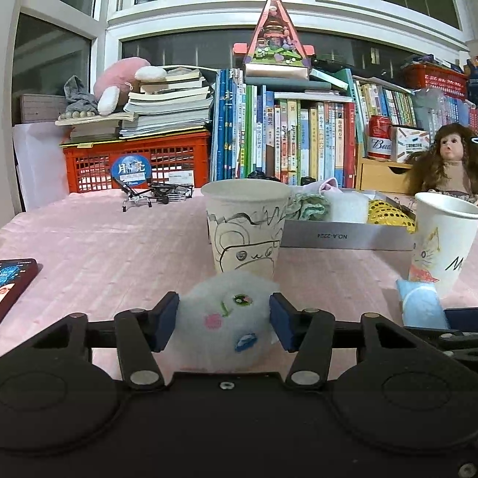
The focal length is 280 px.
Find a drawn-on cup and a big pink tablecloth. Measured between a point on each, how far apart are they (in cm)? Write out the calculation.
Drawn-on cup: pixel (245, 224), depth ≈ 20.6 cm
Big pink tablecloth: pixel (100, 239), depth ≈ 35.3 cm
Difference in the image plane ≈ 19.0 cm
Depth difference = 35.3 - 20.6 = 14.7 cm
Distance = √(difference in the image plane² + depth difference²) = √(19.0² + 14.7²) = 24.0 cm
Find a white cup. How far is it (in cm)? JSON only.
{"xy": [447, 239], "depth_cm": 17.9}
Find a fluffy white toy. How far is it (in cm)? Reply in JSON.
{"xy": [225, 324], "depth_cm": 12.4}
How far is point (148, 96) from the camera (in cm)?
54.4
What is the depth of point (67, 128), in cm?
59.5
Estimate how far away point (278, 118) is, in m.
0.610
